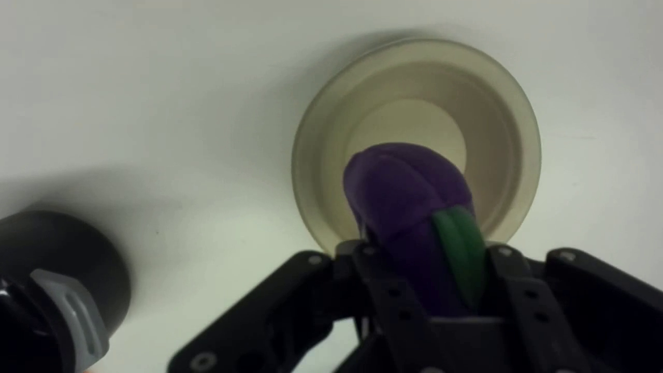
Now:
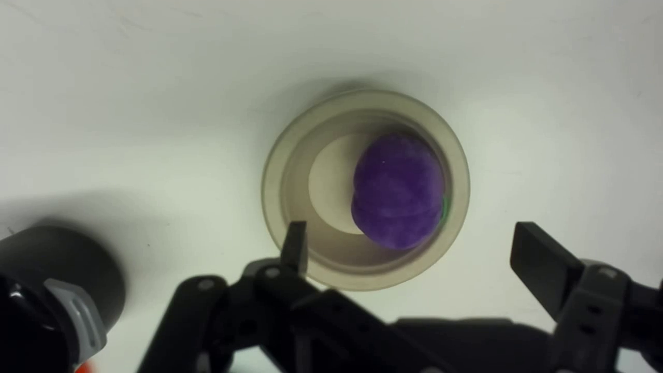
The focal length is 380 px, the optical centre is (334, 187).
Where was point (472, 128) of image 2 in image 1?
[536, 88]
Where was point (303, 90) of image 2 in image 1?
[338, 45]
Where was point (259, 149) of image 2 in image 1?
[285, 118]
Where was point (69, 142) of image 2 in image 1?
[64, 112]
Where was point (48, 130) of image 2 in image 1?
[39, 98]
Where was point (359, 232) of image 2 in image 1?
hidden
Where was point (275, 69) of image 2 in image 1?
[305, 20]
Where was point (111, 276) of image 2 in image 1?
[113, 270]
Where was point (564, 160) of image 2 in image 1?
[642, 126]
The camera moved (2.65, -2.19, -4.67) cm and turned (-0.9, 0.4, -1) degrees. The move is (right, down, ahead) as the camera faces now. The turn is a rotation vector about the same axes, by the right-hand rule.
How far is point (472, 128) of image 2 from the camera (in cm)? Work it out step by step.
Match in image 1: (536, 88)
Lens distortion: small
Corrected for the turn = (536, 88) rotated by (0.9, -0.4, 1) degrees = (535, 86)
Disparity in x = 535 − 472 = 63 px
Pixels from centre = 535 − 334 = 201 px
Depth = (focal length × move right − pixels from centre × move ahead) ÷ disparity = (380 × 2.65 − 201 × (-4.67)) ÷ 63 = (1007 − (-938.67)) ÷ 63 = 1945.67 ÷ 63 = 30.9 cm
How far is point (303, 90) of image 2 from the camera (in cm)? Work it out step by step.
Match in image 1: (338, 45)
Lens distortion: small
Corrected for the turn = (338, 45) rotated by (0.9, -0.4, 1) degrees = (338, 38)
Disparity in y = 38 − 90 = -52 px
Pixels from centre = 38 − 187 = -149 px
Depth = (focal length × move down − pixels from centre × move ahead) ÷ disparity = (380 × (-2.19) − (-149) × (-4.67)) ÷ (-52) = (-832.2 − 695.83) ÷ (-52) = -1528.03 ÷ (-52) = 29.4 cm
